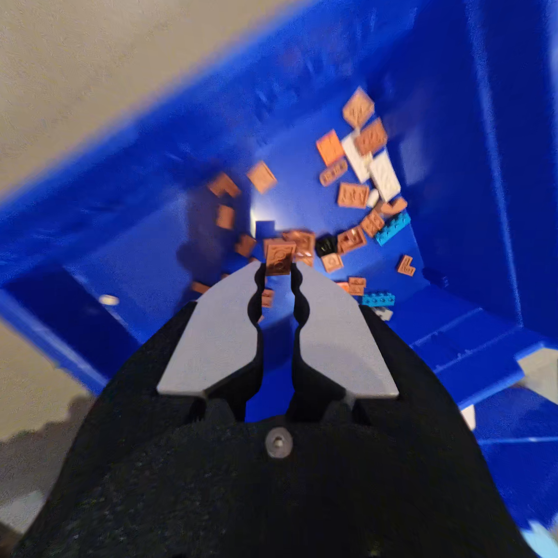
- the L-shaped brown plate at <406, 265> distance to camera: 8.5 in
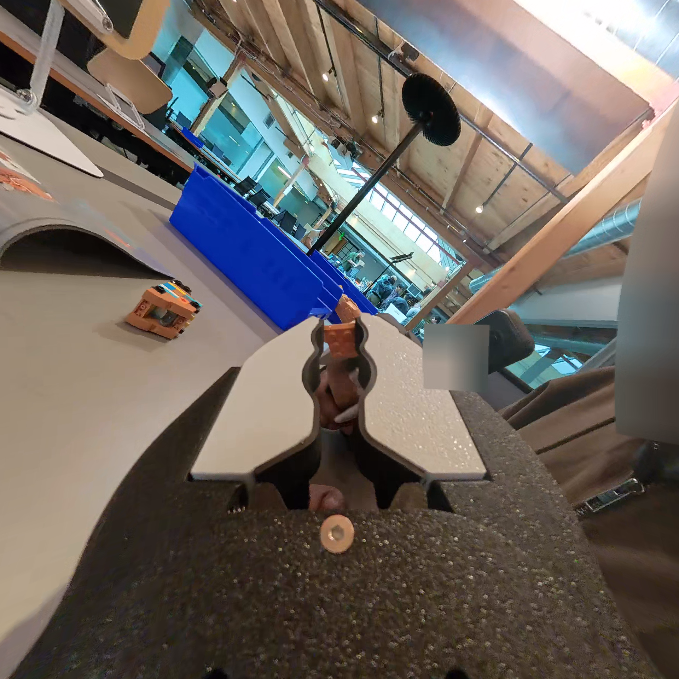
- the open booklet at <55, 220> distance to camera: 7.2 in
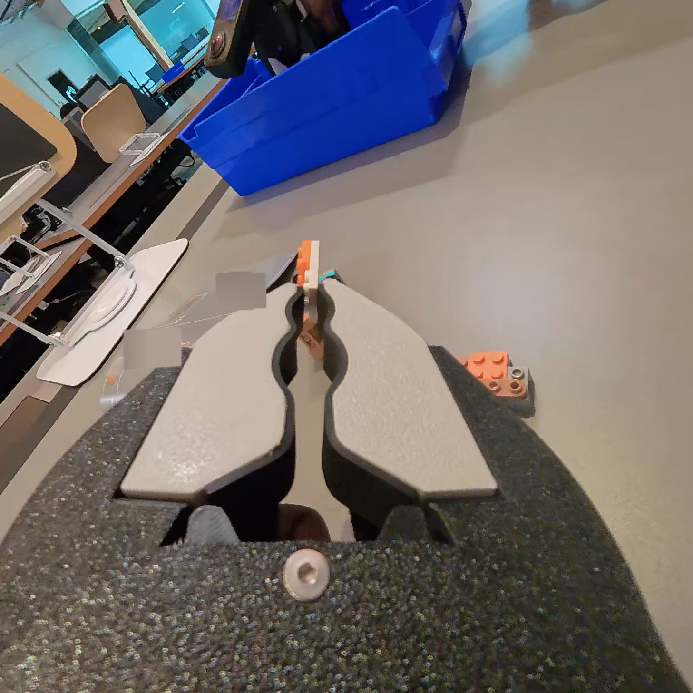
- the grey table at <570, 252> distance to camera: 8.1 in
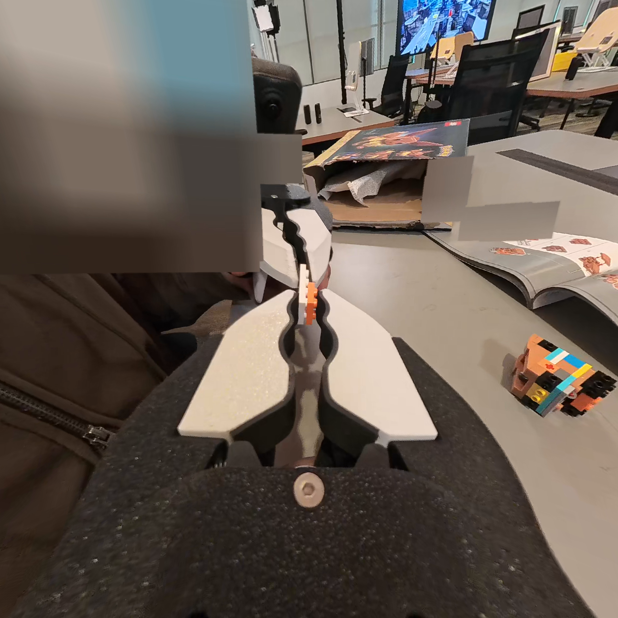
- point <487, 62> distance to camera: 62.0 in
